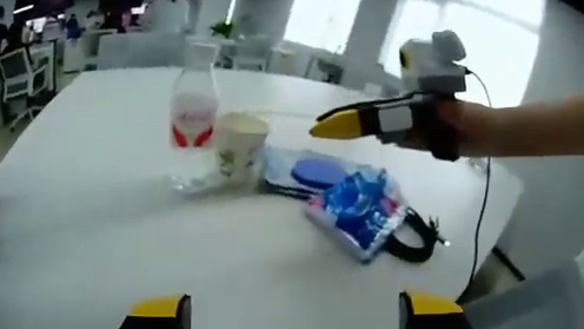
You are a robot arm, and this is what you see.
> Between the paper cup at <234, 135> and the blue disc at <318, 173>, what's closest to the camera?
I'd say the paper cup.
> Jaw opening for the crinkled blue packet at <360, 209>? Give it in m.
I'd estimate 0.099 metres.
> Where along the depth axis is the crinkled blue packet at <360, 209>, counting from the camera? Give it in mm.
It's 303 millimetres away.
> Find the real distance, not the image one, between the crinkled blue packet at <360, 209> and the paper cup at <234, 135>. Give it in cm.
17.8 centimetres
